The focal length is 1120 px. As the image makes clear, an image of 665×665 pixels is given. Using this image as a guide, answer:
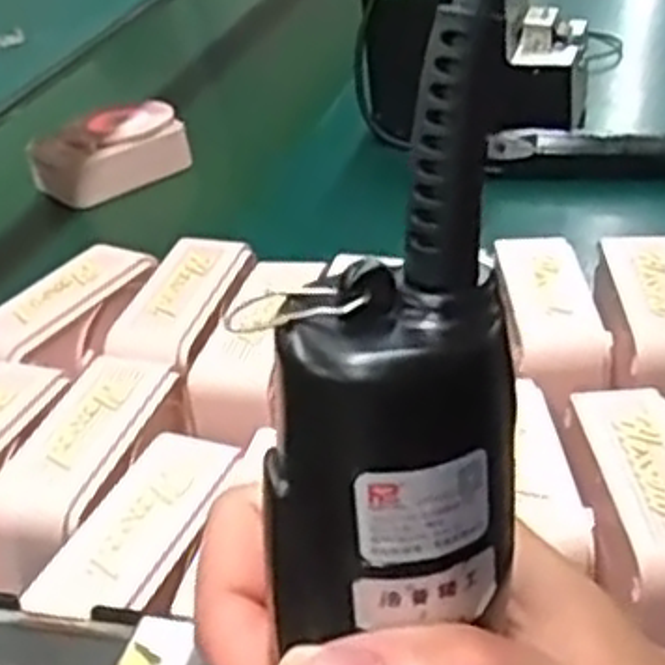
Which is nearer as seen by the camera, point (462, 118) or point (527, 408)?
point (462, 118)

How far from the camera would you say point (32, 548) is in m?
0.488

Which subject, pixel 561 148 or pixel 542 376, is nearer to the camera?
pixel 542 376

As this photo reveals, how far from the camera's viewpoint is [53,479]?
50.0 centimetres

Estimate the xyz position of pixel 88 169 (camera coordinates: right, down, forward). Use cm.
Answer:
(-21.8, -14.7, 101.8)

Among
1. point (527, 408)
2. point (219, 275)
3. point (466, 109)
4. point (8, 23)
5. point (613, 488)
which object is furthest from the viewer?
point (8, 23)

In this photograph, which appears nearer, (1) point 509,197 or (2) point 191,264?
(2) point 191,264

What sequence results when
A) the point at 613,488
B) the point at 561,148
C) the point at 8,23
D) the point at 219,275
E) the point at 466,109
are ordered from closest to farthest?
the point at 466,109
the point at 613,488
the point at 219,275
the point at 561,148
the point at 8,23

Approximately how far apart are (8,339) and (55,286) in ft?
0.169

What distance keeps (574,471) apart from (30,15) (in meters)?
1.300

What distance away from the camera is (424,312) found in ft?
0.554

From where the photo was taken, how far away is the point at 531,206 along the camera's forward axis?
0.921m

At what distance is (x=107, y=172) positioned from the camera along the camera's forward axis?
40.31 inches

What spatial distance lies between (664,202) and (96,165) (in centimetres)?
50.0

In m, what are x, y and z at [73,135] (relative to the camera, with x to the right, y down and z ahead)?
(-0.239, -0.183, 1.052)

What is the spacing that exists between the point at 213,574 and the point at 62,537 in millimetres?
287

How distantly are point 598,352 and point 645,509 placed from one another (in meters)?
0.137

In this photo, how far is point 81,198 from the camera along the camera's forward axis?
1014 millimetres

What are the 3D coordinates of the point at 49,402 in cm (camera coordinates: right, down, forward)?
(-14.0, 3.4, 57.0)

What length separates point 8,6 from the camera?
156.7 cm

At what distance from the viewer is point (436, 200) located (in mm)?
165

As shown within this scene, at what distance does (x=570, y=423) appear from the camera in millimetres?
512

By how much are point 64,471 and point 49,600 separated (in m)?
0.070
